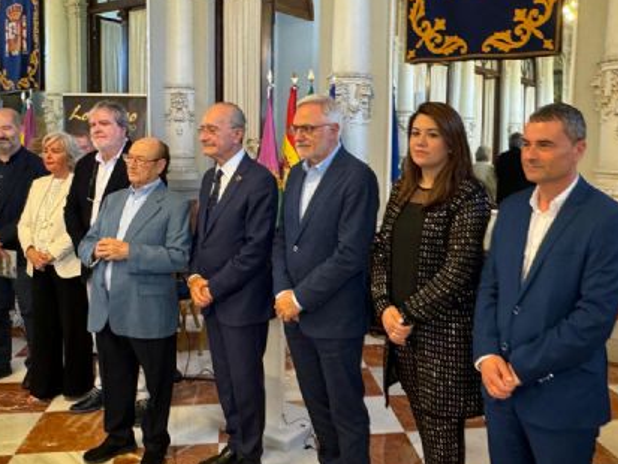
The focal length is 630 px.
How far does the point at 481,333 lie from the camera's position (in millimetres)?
1735

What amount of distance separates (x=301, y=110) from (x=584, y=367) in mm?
1205

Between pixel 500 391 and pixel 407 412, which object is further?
pixel 407 412

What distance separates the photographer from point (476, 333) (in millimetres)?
1748

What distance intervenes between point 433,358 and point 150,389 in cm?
125

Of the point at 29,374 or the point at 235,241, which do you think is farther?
the point at 29,374

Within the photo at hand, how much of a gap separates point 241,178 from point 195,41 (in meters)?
4.67

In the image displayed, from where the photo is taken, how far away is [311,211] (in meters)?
2.16

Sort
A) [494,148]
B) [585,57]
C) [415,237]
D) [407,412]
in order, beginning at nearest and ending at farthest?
[415,237], [407,412], [585,57], [494,148]

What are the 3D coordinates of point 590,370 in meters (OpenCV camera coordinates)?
(0.72, 0.35, 1.60)

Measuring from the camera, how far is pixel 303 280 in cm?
216

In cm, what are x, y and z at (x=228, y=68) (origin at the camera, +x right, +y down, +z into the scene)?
(-84, -171, 654)

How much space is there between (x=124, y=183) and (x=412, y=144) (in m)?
1.52

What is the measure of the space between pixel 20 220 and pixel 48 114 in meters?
5.07

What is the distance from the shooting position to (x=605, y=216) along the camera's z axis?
4.99ft

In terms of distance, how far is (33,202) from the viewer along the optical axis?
3.28 meters

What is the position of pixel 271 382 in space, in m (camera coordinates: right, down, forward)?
(-0.17, 0.69, 2.97)

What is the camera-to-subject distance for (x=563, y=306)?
1.58 metres

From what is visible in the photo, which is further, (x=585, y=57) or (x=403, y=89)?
(x=403, y=89)

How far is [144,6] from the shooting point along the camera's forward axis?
7.11 m

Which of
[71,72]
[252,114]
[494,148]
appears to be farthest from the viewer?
[71,72]

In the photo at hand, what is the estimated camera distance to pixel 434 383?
189cm

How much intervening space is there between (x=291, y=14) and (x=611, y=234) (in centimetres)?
602
